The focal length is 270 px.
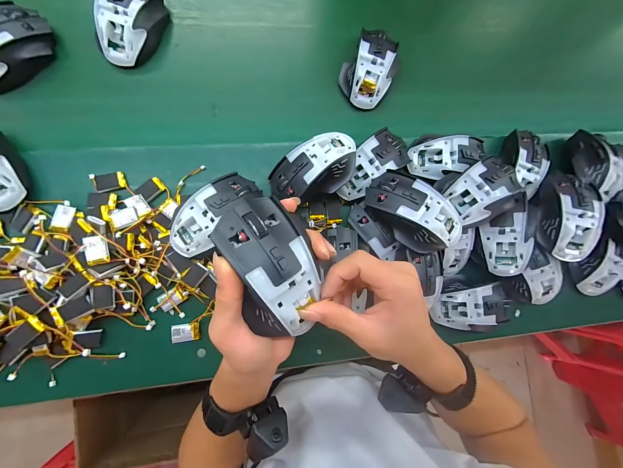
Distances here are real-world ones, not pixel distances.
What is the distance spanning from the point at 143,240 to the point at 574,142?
0.615 meters

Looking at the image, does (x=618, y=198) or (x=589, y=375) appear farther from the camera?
(x=589, y=375)

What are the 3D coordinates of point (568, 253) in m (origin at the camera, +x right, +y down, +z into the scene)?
(0.324, 0.025, 0.337)

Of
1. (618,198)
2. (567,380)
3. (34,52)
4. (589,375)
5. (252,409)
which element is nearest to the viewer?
(252,409)

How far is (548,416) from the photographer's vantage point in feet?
4.313

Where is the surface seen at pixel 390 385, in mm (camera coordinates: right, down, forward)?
(88, 167, 295)

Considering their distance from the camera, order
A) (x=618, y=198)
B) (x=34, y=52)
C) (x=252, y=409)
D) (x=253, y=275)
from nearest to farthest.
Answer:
(x=253, y=275) < (x=252, y=409) < (x=34, y=52) < (x=618, y=198)

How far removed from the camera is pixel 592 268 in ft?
1.266

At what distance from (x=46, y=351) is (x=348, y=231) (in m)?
0.369

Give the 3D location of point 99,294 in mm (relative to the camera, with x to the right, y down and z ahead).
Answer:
(-235, 67, 297)

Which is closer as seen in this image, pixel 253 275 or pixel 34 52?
pixel 253 275

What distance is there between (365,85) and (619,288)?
0.490 m

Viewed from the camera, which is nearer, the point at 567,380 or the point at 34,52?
the point at 34,52

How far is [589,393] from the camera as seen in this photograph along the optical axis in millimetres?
1149

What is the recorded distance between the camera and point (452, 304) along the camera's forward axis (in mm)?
363

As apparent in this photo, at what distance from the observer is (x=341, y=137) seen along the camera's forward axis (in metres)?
0.332

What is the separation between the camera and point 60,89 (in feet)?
1.146

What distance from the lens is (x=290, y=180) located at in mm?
320

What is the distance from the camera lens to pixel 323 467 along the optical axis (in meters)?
0.277

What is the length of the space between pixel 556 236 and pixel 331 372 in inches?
13.72

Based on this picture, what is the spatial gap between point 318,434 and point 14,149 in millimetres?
502

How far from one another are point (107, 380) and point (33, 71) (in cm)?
40.1

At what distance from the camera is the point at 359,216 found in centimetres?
34.1
